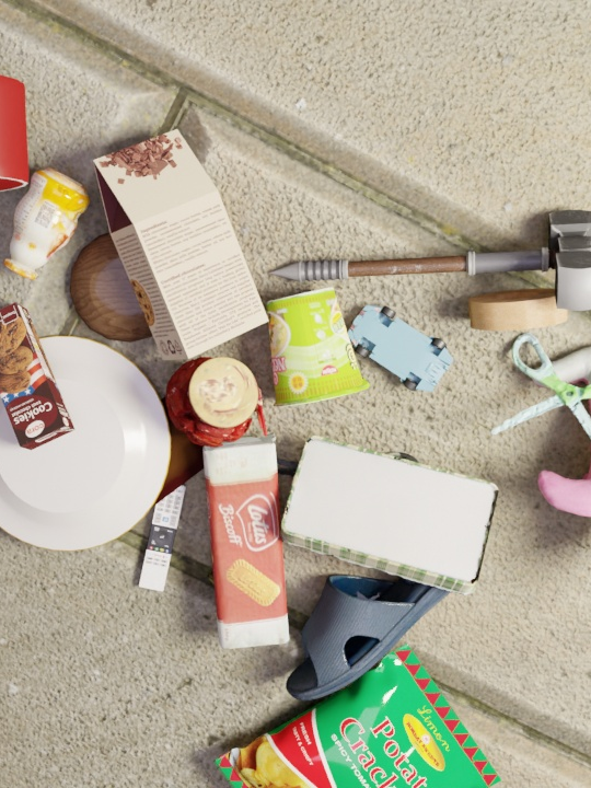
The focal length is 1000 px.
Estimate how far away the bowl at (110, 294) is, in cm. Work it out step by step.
Opposite edges: (92, 240), (134, 341)
Physical size ≈ 11.3 cm
Apparent size = √((134 - 92)² + (341 - 240)²) = 109 px
Distance = focal length × physical size / apparent size = 1000 × 11.3 / 109 = 103.7 cm
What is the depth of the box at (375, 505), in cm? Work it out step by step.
Opposite edges: (290, 487), (488, 539)
Physical size ≈ 20.9 cm
Apparent size = √((488 - 290)² + (539 - 487)²) = 205 px
Distance = focal length × physical size / apparent size = 1000 × 20.9 / 205 = 102.0 cm
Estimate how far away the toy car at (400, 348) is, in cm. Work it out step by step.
Opposite edges: (354, 317), (442, 376)
Physical size ≈ 11.0 cm
Apparent size = √((442 - 354)² + (376 - 317)²) = 106 px
Distance = focal length × physical size / apparent size = 1000 × 11.0 / 106 = 103.8 cm
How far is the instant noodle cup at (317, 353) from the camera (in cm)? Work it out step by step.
Opposite edges: (298, 293), (322, 401)
Physical size ≈ 11.2 cm
Apparent size = √((322 - 298)² + (401 - 293)²) = 111 px
Distance = focal length × physical size / apparent size = 1000 × 11.2 / 111 = 100.9 cm
